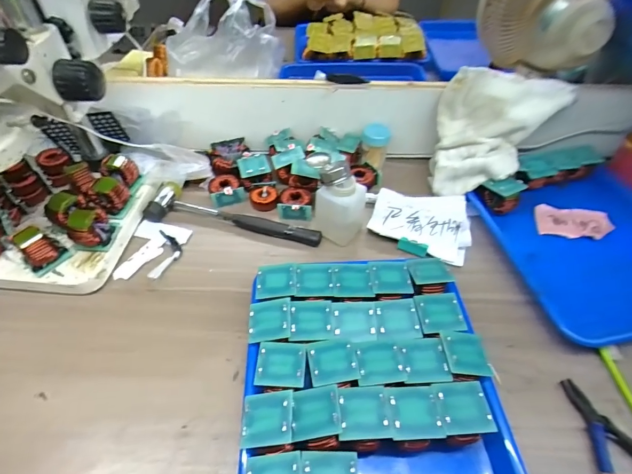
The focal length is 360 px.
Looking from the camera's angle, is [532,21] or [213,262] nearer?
[213,262]

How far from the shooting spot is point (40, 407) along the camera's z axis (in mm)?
377

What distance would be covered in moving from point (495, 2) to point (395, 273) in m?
0.573

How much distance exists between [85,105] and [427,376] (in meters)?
0.565

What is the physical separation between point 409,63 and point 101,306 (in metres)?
0.825

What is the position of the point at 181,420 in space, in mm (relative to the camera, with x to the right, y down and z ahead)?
(-137, 187, 370)

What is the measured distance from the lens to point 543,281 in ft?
3.581

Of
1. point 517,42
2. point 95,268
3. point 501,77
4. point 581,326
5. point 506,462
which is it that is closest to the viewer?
point 506,462

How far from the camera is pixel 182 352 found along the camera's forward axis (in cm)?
41.9

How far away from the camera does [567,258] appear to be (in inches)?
37.80

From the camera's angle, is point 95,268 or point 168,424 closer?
point 168,424

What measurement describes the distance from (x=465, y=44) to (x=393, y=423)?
107.9 cm

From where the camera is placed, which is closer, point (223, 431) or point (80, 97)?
point (223, 431)

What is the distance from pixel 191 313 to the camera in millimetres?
452

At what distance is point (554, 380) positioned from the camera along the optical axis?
0.403 m

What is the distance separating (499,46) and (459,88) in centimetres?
21.5

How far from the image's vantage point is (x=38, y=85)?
1.446ft

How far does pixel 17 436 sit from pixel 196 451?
0.180 meters

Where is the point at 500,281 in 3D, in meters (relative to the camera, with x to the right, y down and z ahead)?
(0.256, 0.062, 0.504)

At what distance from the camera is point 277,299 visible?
1.319 ft

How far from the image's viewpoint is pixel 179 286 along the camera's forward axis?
0.479 m

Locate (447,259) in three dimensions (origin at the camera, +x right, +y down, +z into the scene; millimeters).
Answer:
(186, 31, 512)

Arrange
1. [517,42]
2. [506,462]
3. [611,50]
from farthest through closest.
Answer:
[611,50]
[517,42]
[506,462]
